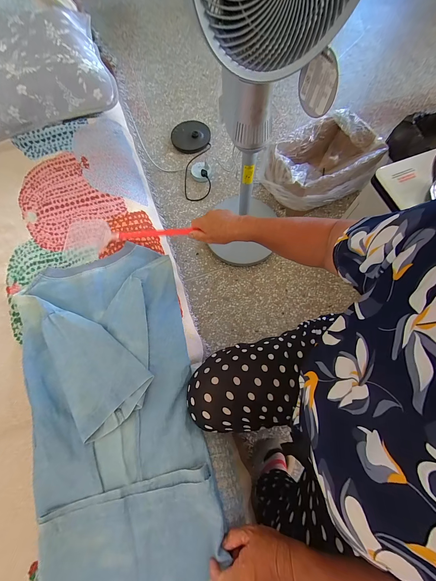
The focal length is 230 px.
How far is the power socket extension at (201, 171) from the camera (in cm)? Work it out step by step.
Edges: (200, 161), (200, 182)
Physical size ≈ 10.5 cm
Size in pixels = 182 - 161 = 21 px
Distance from the camera = focal length · physical size / size in pixels = 230 · 10.5 / 21 = 115.0 cm
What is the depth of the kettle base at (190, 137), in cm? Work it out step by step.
Edges: (170, 137), (210, 137)
Physical size ≈ 21.2 cm
Size in pixels = 210 - 170 = 40 px
Distance from the camera = focal length · physical size / size in pixels = 230 · 21.2 / 40 = 121.9 cm
